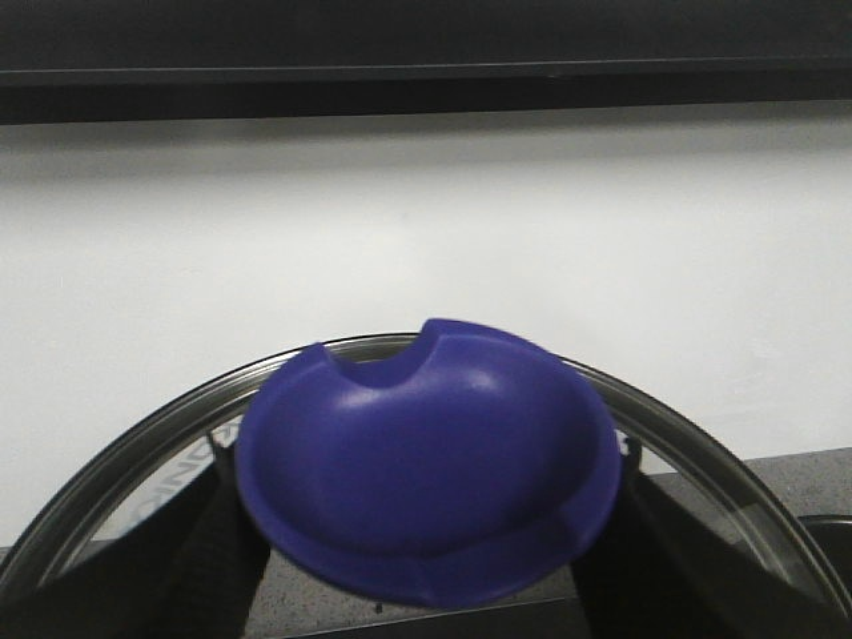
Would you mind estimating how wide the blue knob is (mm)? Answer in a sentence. I'd put it at 56 mm.
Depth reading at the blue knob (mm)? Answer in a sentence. The depth is 106 mm.
